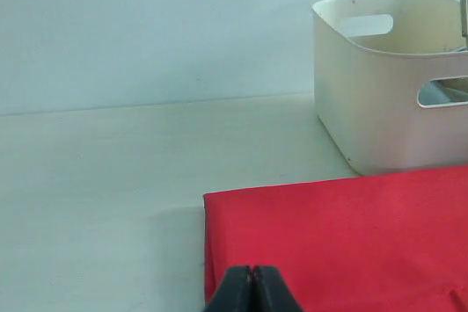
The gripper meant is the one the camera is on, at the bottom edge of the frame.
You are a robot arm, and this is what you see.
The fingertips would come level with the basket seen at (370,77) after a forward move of 316 mm.
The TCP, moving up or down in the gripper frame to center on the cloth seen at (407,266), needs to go 117 mm down.
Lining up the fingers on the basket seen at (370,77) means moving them 111 mm to the right and 20 mm up.
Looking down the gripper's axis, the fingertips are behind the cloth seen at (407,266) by 207 mm.
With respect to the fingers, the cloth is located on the right.
